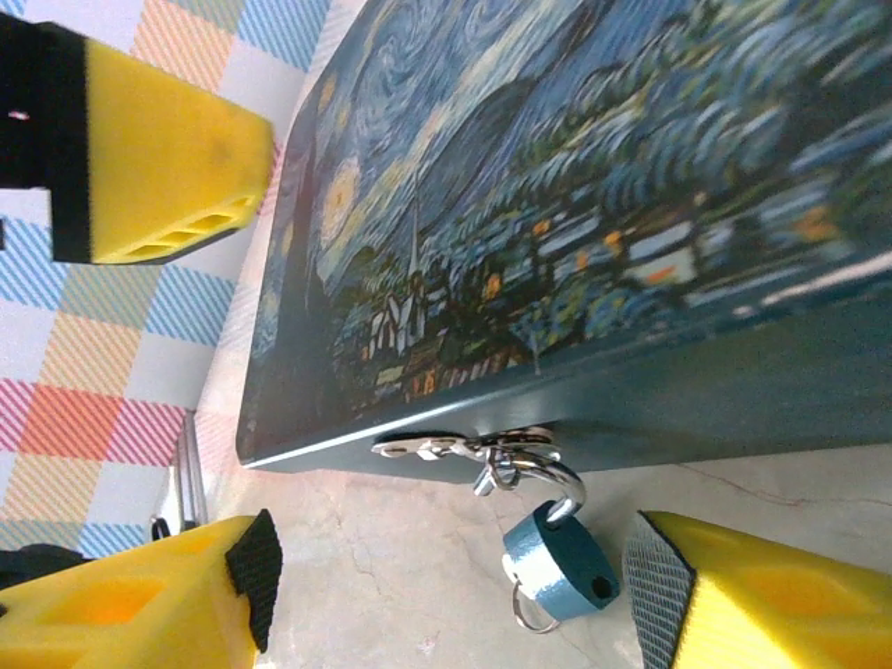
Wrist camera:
Question: As viewed from the wrist camera, by how much is the starry-night box near [586, 181] above or below the gripper's line in centimetres?
Answer: Up by 6.1 cm.

Question: Tell me whether the jaws would still fall short of the small blue padlock near [558, 565] once pushed 3.6 cm along their axis. Write 1 for yes and 0 for no.
Answer: 0

Question: Would the gripper still be short of the hasp near [467, 449] after advancing 2 cm in the direction it points? Write 1 for yes and 0 for no.
Answer: 0

Question: Work out how much the end effector should move sideways and vertically to point at the hasp near [467, 449]. Measure in centimetres.
Answer: Right by 0.3 cm, up by 1.3 cm.

Question: Move the jaws to point at the small blue padlock near [558, 565]: how far each way in centimetres?
Answer: Right by 2.5 cm, down by 2.6 cm.

Question: is the gripper right of the starry-night box near [586, 181]
Write 1 for yes and 0 for no.
Answer: 0

